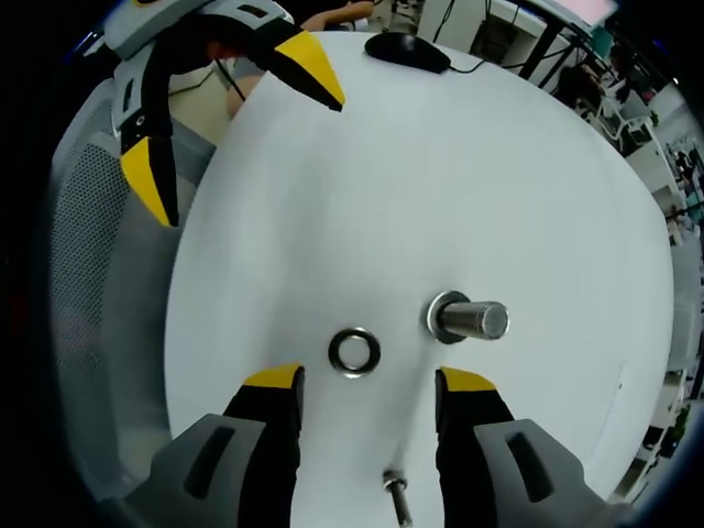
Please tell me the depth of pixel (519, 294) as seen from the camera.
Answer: 16.3 centimetres
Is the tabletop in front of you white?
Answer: Yes, the tabletop is white.
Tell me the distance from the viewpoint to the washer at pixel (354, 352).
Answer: 15.4 centimetres
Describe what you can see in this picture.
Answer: A white table holds a metal ring, a thick bolt standing with a washer around its base and a smaller bolt, with an open yellow-tipped gripper at the bottom, another gripper at the upper left beside a grey bin, and a black computer mouse at the far edge.
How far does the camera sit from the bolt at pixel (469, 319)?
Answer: 10.7 centimetres
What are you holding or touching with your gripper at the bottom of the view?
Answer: Nothing; the gripper is empty.
